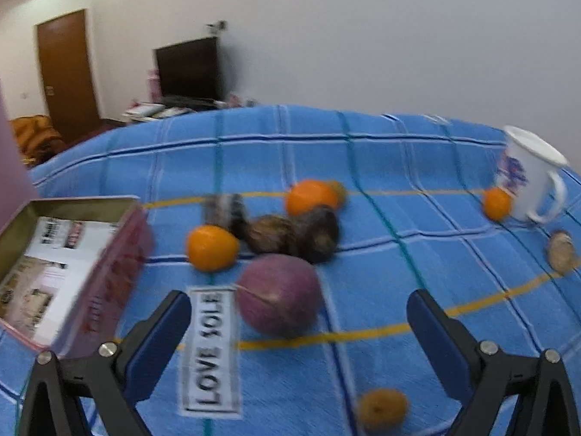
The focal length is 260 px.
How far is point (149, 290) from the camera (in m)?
0.18
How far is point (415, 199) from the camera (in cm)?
27.6
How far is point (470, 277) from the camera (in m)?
0.18
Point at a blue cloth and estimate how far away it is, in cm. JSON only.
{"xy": [413, 267], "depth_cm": 19.4}
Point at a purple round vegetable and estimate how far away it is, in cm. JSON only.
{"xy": [277, 293], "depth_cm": 12.8}
